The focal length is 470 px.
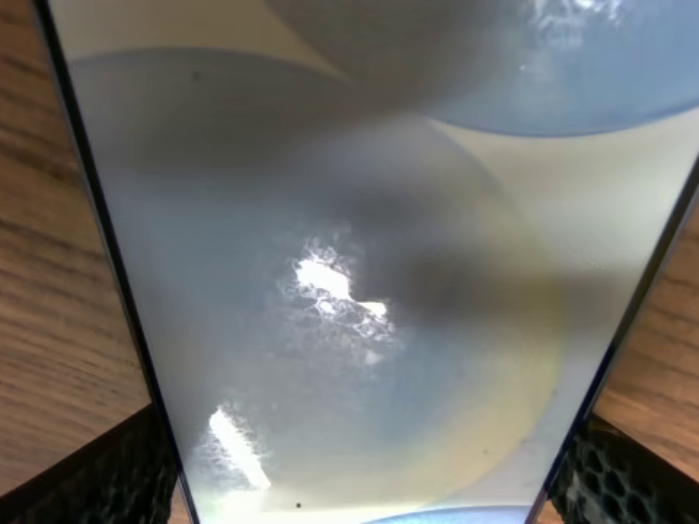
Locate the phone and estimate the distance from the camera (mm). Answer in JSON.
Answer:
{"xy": [374, 262], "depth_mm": 63}

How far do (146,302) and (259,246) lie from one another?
0.020 m

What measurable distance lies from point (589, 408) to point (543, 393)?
1.1cm

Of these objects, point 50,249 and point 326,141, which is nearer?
point 326,141

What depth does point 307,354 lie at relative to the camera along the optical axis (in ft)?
0.237

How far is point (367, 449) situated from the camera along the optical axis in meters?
0.082

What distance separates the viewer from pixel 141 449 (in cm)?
8.1

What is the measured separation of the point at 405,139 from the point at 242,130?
0.74 inches

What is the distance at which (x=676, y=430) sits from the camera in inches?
3.70

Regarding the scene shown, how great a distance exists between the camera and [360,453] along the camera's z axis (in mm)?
83

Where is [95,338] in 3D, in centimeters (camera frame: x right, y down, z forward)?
(-4.6, 1.4, 8.8)

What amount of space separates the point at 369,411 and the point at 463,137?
46mm

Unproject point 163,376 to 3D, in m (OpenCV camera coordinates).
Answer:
(-0.030, 0.018, 0.077)

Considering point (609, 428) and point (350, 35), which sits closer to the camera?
point (350, 35)

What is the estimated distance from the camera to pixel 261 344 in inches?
2.82

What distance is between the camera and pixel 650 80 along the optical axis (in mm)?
50

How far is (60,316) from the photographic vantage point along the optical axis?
3.35 inches

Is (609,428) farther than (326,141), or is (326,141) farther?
(609,428)
